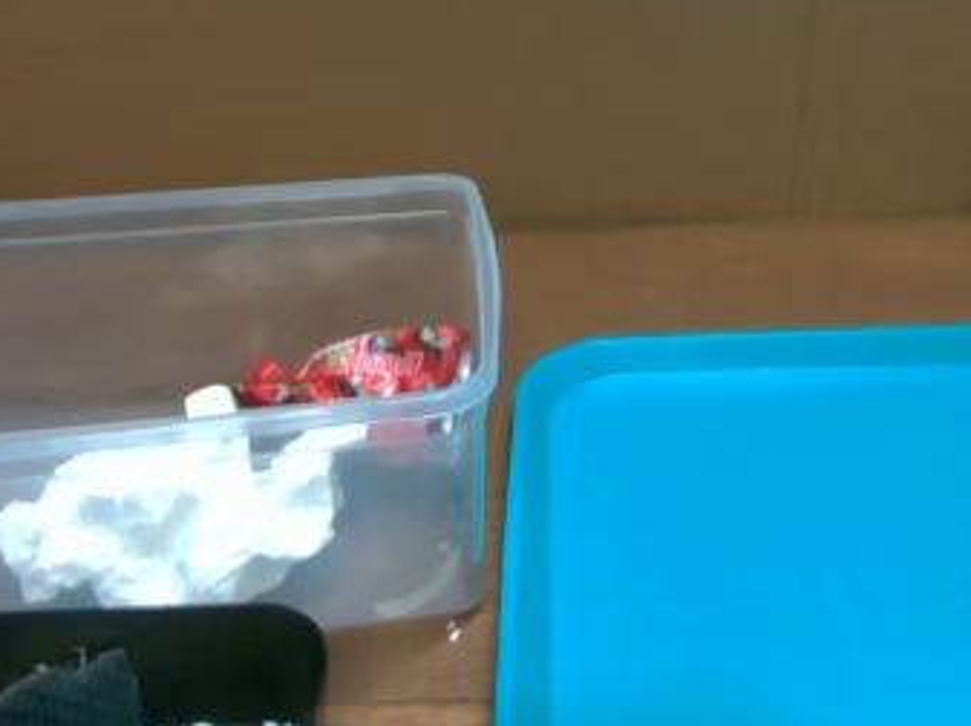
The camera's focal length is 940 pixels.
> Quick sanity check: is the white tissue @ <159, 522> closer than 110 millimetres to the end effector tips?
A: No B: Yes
A: No
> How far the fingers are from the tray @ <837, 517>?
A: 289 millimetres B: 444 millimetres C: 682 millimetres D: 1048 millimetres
A: 289 millimetres
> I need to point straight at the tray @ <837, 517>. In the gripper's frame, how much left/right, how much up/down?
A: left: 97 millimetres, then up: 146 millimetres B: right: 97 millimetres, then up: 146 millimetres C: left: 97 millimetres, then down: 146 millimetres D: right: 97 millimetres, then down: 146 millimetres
D: right: 97 millimetres, then down: 146 millimetres
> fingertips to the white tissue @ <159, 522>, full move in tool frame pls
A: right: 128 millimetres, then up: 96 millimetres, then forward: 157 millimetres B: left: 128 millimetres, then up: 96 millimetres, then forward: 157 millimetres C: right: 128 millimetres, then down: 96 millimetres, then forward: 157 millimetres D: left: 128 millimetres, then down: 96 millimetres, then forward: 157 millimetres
D: left: 128 millimetres, then down: 96 millimetres, then forward: 157 millimetres
